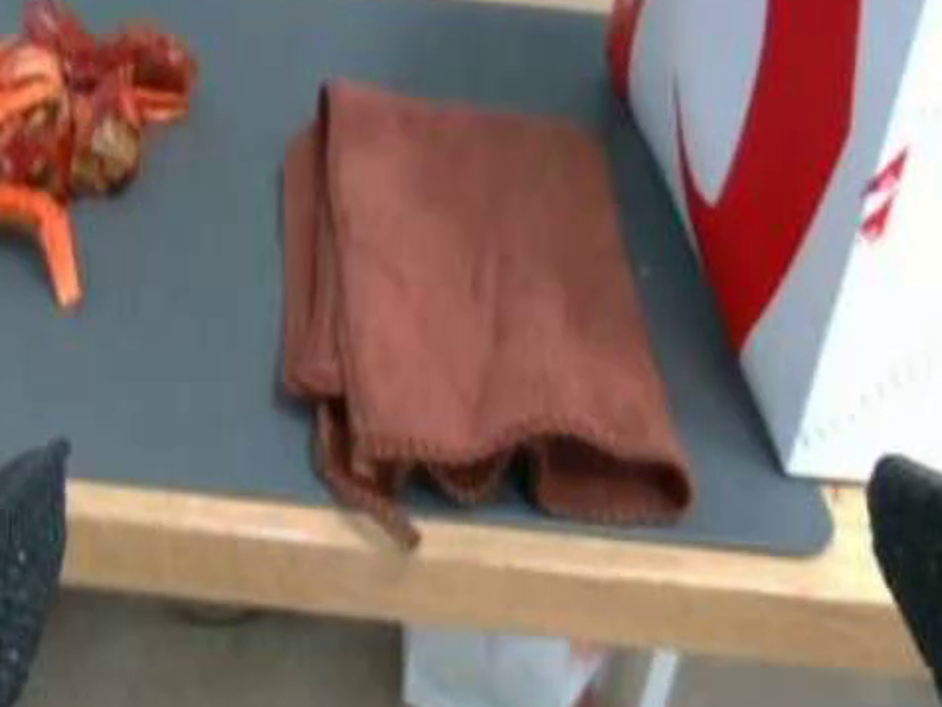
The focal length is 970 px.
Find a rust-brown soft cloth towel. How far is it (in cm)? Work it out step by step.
Location: (462, 327)
Edges: (285, 321), (634, 288)
Apparent size = √((634 - 285)² + (321 - 288)²) = 351 px
Physical size ≈ 12.9 cm
Distance from the camera = focal length × physical size / apparent size = 970 × 12.9 / 351 = 35.6 cm
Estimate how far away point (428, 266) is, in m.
0.34
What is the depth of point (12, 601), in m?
0.11
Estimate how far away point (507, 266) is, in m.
0.35
